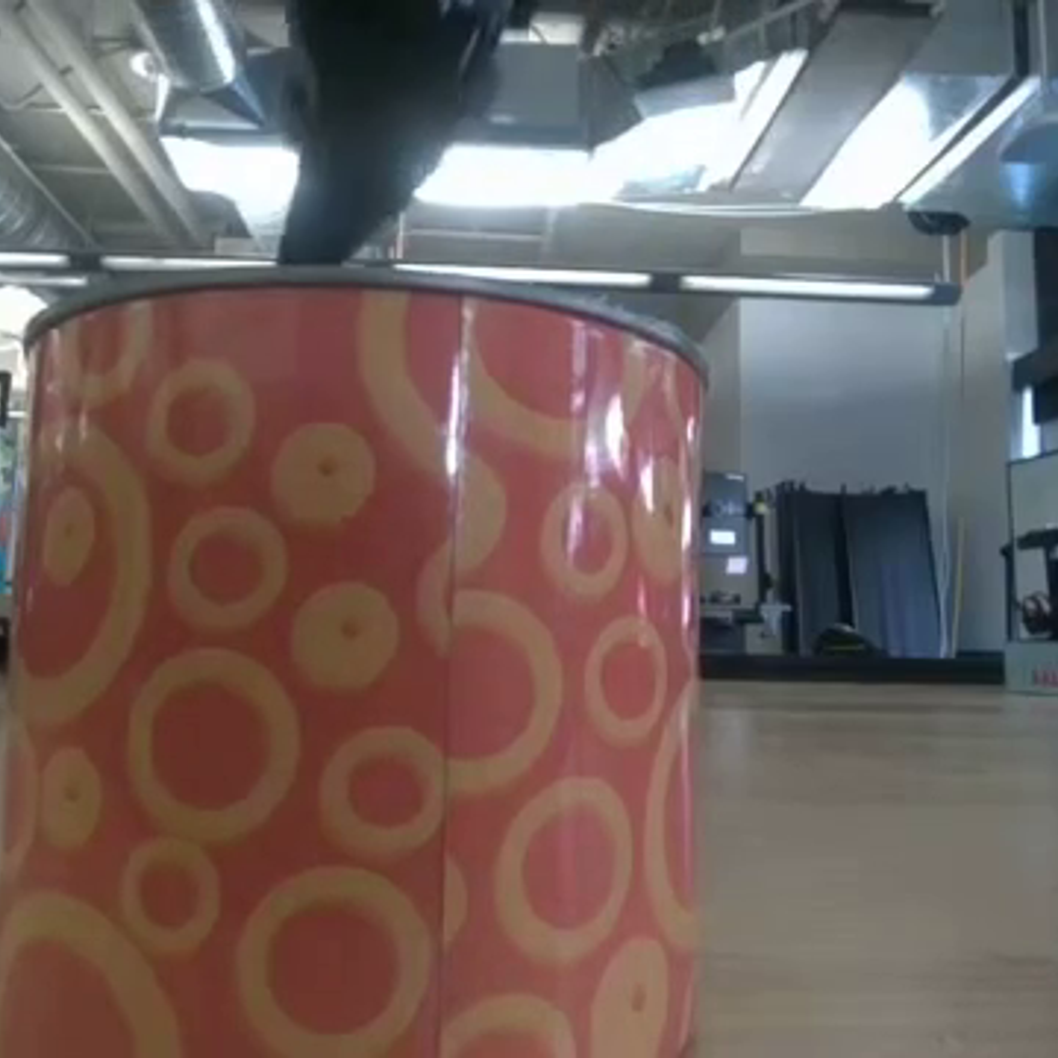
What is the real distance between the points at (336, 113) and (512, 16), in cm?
6.1
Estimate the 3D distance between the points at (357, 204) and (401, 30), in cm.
4.8
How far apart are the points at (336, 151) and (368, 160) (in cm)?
1.0
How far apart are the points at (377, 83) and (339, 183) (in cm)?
3.2
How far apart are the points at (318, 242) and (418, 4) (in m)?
0.071
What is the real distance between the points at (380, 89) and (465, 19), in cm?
3.2
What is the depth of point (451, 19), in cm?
26.9
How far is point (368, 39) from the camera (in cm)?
26.9
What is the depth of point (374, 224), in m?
0.316
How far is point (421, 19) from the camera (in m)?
0.267
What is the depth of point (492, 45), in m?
0.303
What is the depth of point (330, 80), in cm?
27.5
